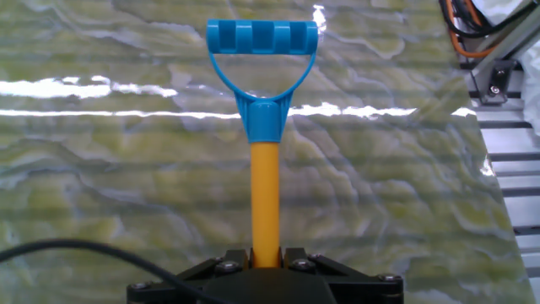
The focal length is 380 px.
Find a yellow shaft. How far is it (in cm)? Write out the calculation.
Pixel: (265, 163)
Opposite edges: (251, 205), (278, 204)
Size in pixels = √((278 - 251)² + (205 - 204)²) = 27 px
True size ≈ 1.1 cm
Distance = focal length · true size / size in pixels = 380 · 1.1 / 27 = 15.5 cm
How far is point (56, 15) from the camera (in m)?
0.399
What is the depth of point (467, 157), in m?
0.406
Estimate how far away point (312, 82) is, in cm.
41.5
